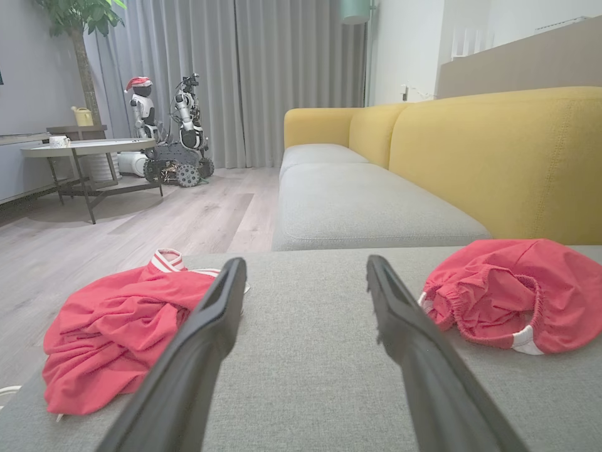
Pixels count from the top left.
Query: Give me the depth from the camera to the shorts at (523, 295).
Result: 31.7 cm
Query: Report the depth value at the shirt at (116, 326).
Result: 29.2 cm
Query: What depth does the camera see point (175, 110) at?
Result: 277.6 cm
